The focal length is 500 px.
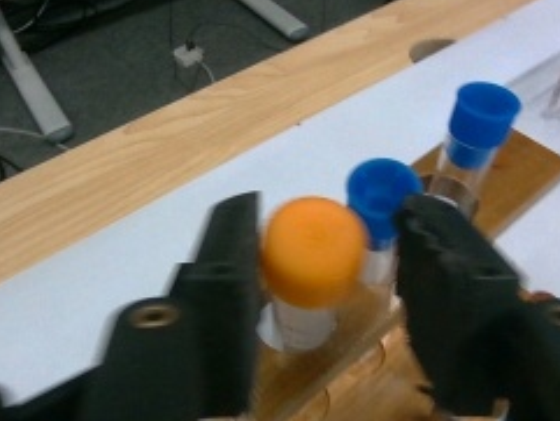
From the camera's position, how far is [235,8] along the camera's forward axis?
64.82 inches

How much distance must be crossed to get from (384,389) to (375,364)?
0.011 m

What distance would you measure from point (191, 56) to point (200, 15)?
26.7 cm

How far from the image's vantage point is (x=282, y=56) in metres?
0.400

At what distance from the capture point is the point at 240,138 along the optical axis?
339 millimetres

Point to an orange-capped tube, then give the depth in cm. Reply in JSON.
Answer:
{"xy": [314, 259], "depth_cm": 9.2}

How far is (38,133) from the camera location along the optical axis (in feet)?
4.226

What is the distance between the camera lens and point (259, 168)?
290 millimetres

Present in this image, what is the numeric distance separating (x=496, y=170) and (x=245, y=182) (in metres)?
0.150

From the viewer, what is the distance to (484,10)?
1.418ft

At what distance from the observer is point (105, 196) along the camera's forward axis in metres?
0.310

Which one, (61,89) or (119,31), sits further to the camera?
(119,31)

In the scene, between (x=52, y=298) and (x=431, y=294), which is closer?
(x=431, y=294)

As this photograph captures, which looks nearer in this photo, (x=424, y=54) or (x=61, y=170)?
(x=61, y=170)

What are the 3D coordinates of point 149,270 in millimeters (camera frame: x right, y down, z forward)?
(-64, 30, 248)

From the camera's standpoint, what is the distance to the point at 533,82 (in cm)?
33.2

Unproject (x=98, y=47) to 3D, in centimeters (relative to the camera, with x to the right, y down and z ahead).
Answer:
(-55.2, -49.6, 153.9)

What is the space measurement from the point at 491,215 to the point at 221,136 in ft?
0.730
